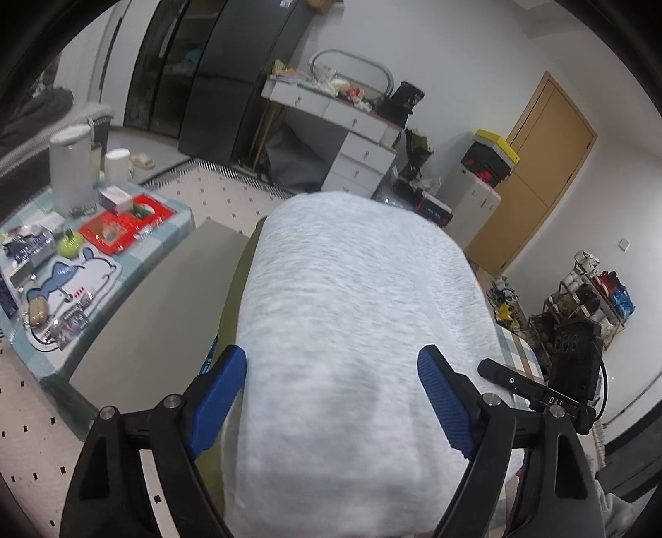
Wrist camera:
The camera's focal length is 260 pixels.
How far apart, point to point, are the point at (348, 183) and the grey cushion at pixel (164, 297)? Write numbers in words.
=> One hundred fifty-two centimetres
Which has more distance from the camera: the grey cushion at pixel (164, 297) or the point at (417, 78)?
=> The point at (417, 78)
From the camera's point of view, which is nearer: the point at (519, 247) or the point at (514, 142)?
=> The point at (514, 142)
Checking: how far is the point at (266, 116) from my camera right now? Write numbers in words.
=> One hundred forty-six centimetres
